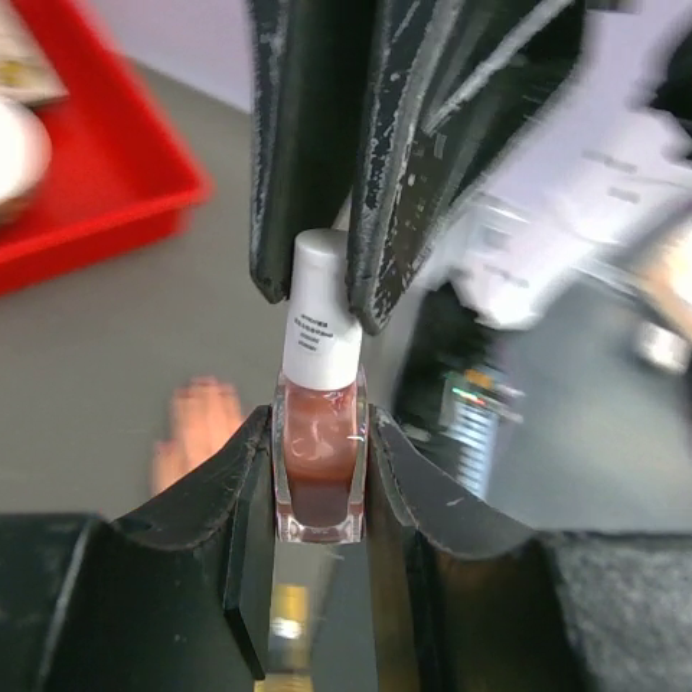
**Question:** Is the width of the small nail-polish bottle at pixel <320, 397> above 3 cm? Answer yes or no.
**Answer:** No.

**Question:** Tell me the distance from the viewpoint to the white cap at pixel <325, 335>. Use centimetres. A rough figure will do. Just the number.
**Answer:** 11

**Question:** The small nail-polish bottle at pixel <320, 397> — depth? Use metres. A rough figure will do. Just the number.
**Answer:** 0.12

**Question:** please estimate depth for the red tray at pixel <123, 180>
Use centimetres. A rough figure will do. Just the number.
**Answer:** 63

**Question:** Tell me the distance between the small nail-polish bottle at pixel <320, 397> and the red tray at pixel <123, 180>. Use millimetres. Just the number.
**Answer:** 586

